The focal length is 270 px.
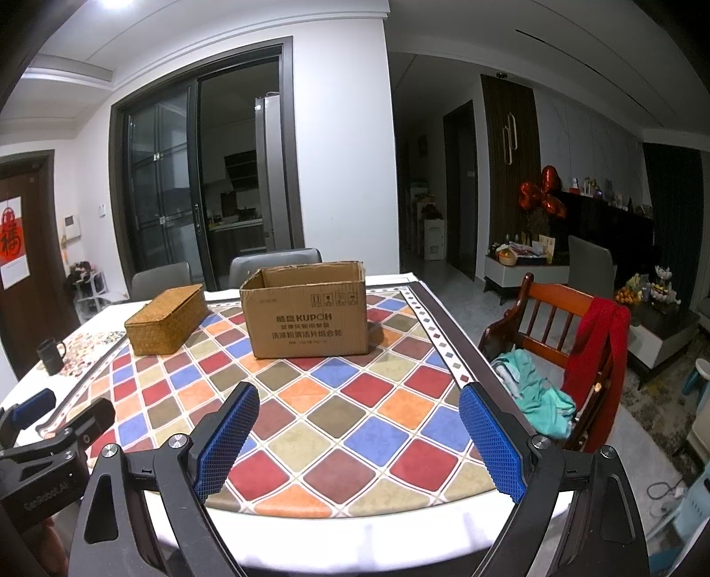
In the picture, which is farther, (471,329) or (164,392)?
(471,329)

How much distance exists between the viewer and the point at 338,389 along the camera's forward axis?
43.2cm

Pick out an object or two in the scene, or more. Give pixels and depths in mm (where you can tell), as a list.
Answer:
- red garment (599, 346)
- wooden chair (559, 320): 1934 mm
- teal cloth (537, 395): 549 mm

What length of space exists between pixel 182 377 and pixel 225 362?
101 millimetres

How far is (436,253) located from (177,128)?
11.198ft

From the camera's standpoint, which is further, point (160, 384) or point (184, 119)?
point (184, 119)

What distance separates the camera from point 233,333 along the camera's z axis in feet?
2.054

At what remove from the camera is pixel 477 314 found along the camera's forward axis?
217.2 cm

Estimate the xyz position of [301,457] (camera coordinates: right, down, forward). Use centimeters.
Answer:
(-7.3, 19.3, 30.6)

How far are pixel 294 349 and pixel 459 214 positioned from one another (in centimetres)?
332.6

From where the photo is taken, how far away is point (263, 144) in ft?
5.118

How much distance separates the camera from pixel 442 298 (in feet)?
8.321

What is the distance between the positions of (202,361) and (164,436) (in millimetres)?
216

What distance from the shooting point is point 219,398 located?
1.340 feet

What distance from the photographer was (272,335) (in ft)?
1.613

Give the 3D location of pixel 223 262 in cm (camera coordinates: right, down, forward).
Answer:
(-189.2, -61.0, 346.6)

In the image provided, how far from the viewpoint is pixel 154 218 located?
1.544 meters
